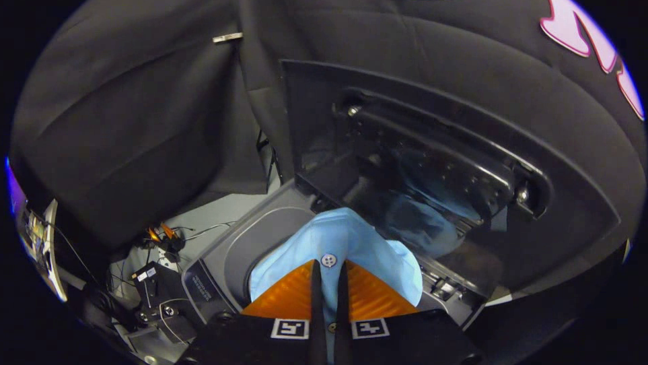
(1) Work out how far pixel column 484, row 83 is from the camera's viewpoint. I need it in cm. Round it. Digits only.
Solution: 31
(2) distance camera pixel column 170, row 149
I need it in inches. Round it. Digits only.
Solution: 30
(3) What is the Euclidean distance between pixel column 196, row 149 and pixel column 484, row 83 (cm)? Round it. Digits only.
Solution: 102
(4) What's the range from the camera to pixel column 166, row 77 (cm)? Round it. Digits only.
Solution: 56
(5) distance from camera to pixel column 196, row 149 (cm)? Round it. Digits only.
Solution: 83
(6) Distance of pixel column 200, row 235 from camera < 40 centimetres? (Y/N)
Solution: N
